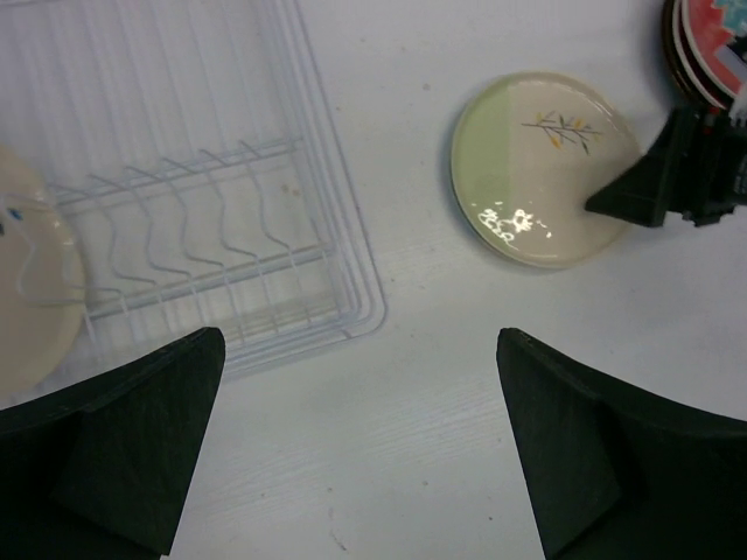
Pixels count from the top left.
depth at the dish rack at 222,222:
0.432m
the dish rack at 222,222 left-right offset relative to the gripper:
0.141m left
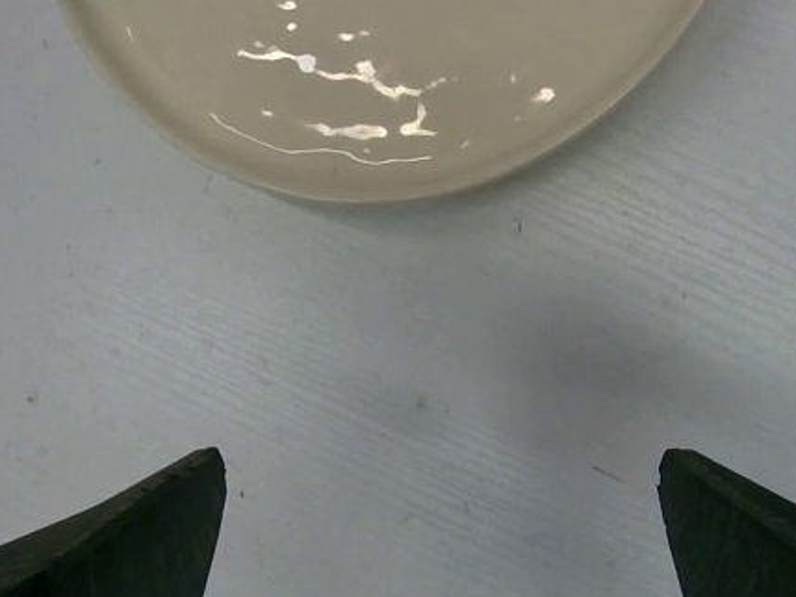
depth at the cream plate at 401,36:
0.224m
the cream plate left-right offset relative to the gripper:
0.011m left
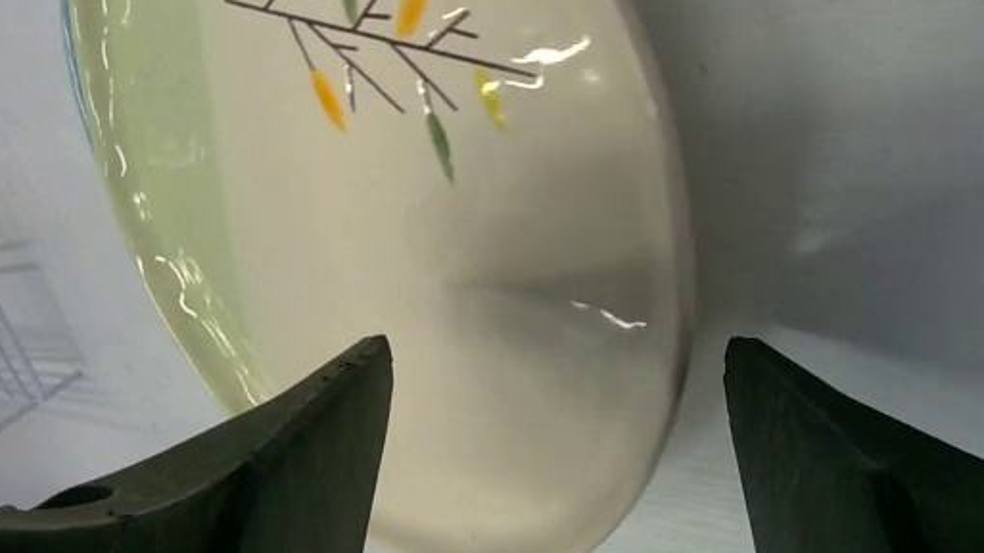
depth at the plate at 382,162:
0.193m
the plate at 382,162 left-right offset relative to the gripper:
0.044m left
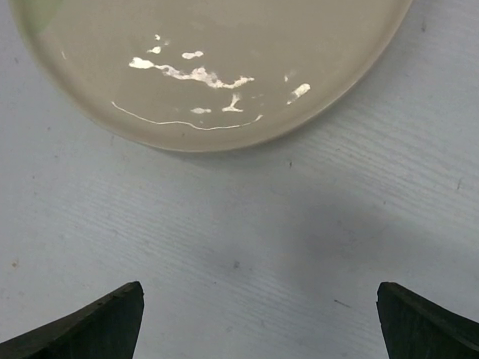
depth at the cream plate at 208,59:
0.211m
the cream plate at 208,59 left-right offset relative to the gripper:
0.026m left
